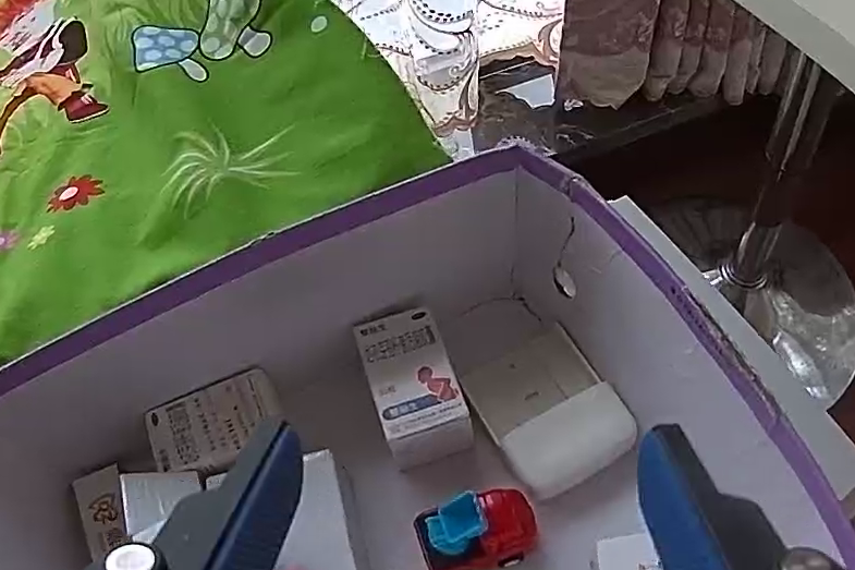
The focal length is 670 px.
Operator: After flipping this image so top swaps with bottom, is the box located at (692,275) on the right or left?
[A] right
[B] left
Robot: [A]
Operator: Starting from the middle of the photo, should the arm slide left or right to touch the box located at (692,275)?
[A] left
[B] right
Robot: [B]
